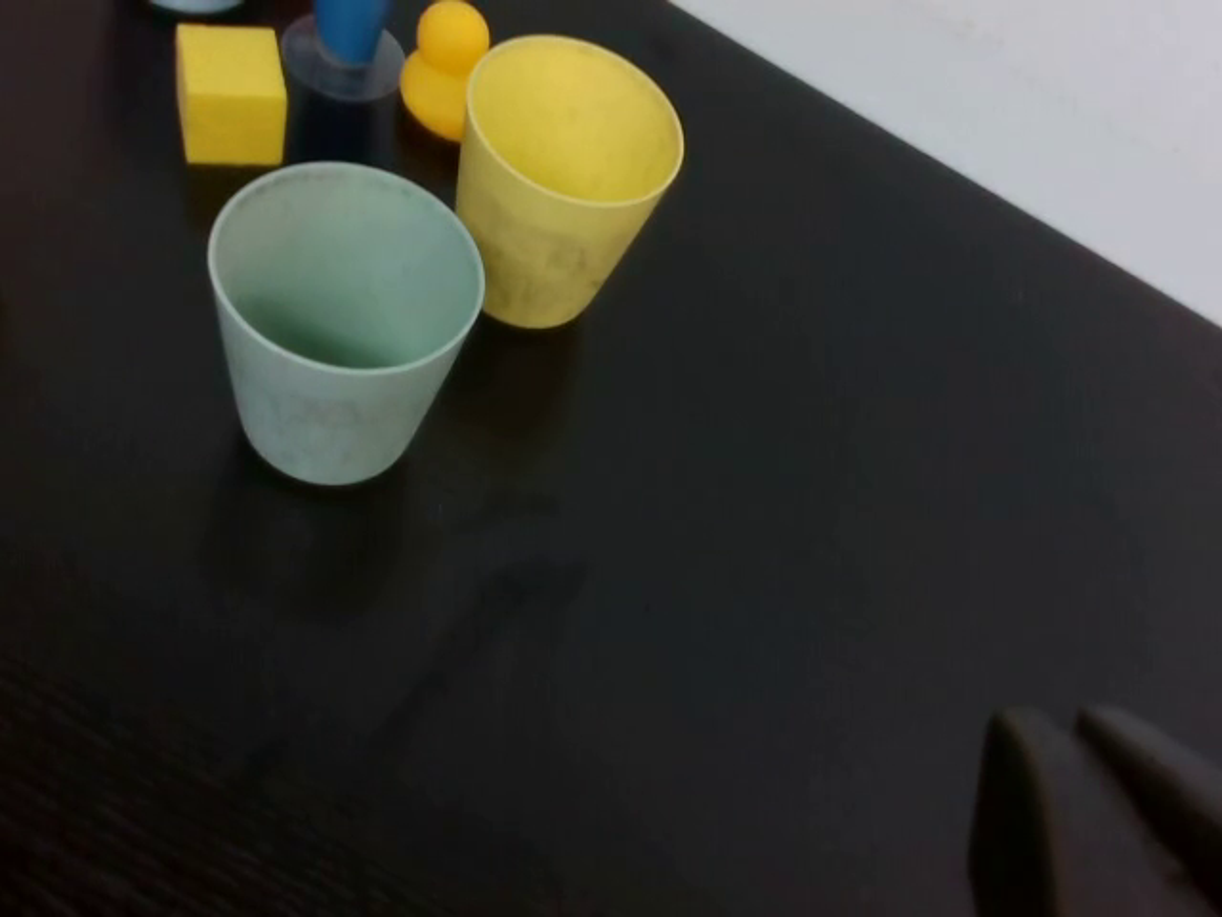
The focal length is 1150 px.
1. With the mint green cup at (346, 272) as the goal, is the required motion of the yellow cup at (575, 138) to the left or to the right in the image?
Left
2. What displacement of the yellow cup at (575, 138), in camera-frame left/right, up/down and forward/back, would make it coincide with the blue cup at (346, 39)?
10.0 centimetres left / 4.5 centimetres up / 0.8 centimetres forward
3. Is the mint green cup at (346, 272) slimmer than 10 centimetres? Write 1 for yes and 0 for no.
1
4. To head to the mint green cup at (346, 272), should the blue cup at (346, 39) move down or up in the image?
Down
